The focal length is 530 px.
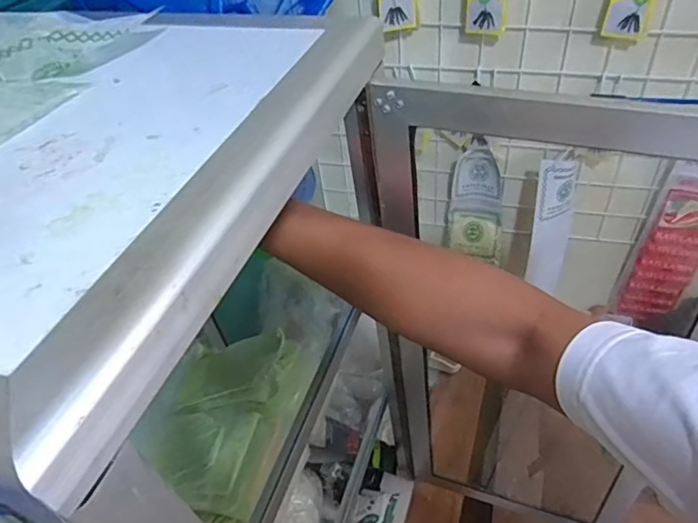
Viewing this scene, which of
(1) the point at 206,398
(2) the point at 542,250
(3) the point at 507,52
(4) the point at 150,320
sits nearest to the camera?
(4) the point at 150,320

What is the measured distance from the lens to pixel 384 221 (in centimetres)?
45.9

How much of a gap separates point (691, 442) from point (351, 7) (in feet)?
2.280

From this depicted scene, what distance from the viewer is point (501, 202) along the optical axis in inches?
35.51

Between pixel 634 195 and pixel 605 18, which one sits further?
pixel 634 195

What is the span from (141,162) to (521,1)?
24.07 inches

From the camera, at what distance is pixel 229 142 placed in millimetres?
277

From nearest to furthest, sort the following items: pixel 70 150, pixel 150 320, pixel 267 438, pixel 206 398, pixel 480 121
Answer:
pixel 150 320 → pixel 70 150 → pixel 480 121 → pixel 267 438 → pixel 206 398

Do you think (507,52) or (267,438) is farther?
(507,52)

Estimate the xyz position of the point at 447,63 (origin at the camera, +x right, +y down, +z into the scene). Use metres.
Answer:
(0.147, -0.284, 0.787)

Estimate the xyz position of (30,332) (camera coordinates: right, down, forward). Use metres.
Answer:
(-0.112, 0.026, 0.198)

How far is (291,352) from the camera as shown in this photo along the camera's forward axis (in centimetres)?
64.6

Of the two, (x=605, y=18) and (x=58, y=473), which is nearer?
(x=58, y=473)

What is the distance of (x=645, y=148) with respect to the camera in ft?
1.085

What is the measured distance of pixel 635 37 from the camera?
0.686m

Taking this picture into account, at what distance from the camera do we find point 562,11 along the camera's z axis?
27.63 inches

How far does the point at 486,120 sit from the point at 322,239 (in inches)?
5.72

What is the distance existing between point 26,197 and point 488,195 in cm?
74.5

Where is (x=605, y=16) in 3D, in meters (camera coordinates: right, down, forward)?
(0.332, -0.313, 0.685)

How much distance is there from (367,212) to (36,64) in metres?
0.252

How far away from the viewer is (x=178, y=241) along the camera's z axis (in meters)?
0.225

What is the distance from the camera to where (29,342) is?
0.194 metres

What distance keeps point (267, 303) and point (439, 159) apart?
1.285 ft
